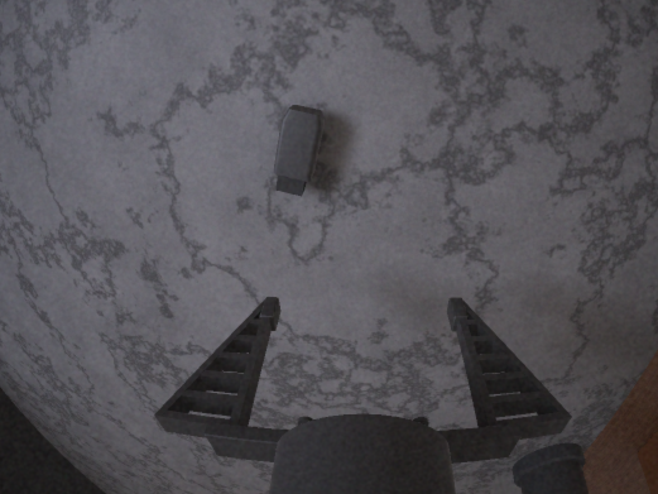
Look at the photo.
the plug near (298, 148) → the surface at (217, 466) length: 18 inches
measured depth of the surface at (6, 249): 11 inches
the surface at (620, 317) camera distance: 9 inches
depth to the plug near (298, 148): 7 inches
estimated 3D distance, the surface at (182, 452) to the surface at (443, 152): 19 inches
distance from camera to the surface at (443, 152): 7 inches
